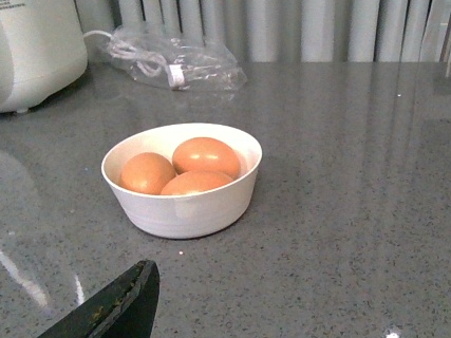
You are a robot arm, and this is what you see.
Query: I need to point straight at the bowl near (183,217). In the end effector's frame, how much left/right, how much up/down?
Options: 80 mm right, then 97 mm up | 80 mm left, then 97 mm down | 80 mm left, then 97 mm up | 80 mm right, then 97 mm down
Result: 80 mm left, then 97 mm down
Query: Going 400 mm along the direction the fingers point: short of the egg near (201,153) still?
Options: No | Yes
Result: No
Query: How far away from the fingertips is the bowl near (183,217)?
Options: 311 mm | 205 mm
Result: 205 mm
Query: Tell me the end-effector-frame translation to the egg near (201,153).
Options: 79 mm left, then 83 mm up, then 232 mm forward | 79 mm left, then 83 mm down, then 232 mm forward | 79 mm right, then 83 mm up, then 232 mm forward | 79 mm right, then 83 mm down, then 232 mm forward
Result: 79 mm left, then 83 mm down, then 232 mm forward
